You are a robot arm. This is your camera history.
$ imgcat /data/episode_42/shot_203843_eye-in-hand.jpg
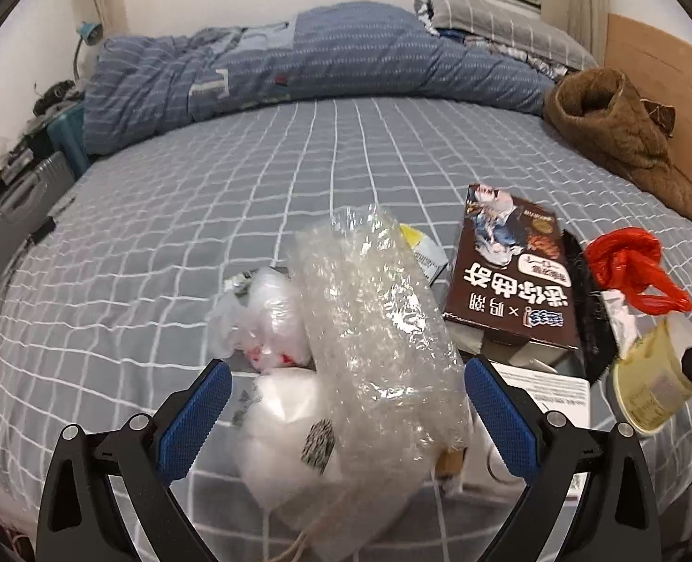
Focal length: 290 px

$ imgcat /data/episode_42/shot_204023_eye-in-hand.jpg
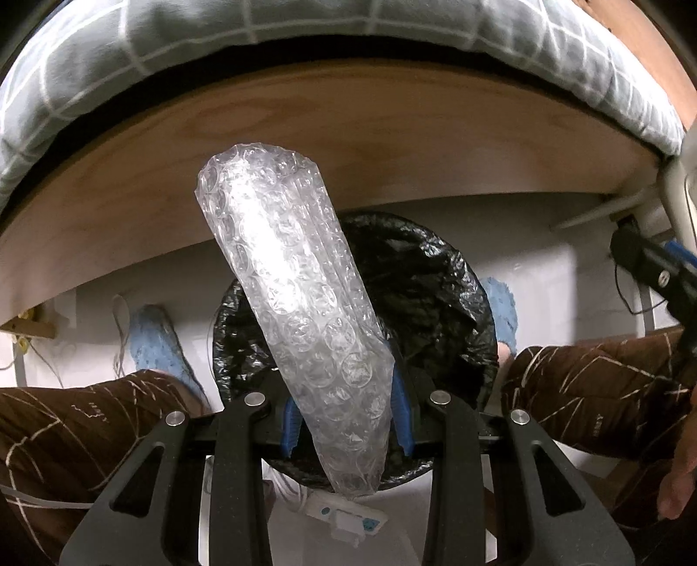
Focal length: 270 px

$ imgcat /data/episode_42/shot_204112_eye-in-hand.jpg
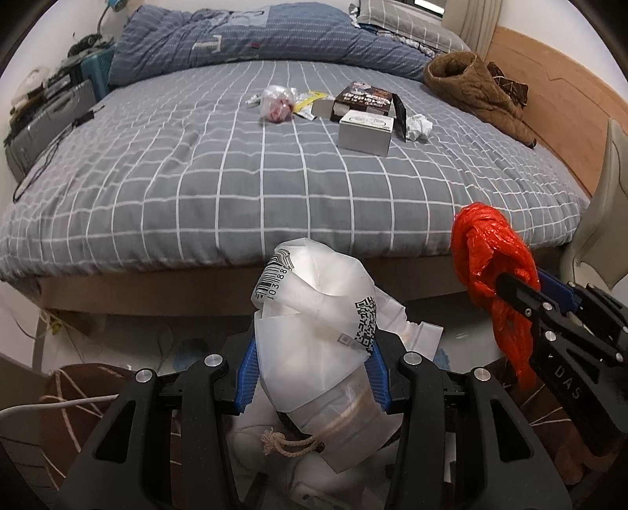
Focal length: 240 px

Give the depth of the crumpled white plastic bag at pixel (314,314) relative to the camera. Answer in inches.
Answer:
3.5 inches
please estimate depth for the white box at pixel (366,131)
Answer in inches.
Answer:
10.8 inches
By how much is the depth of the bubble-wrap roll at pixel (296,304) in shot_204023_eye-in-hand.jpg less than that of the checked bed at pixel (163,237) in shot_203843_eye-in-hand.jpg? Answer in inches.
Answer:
8.3 inches
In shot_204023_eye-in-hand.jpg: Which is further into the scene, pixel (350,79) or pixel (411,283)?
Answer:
pixel (411,283)
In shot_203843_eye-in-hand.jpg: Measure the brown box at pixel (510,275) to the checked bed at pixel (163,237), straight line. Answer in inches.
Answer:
13.8 inches
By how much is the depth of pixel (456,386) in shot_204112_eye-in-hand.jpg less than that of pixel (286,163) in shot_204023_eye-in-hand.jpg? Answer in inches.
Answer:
1.1 inches
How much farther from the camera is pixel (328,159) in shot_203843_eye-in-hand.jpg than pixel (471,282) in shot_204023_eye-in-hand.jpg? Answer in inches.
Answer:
6.0 inches
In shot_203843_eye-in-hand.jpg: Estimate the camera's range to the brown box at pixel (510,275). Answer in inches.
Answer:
6.5 inches
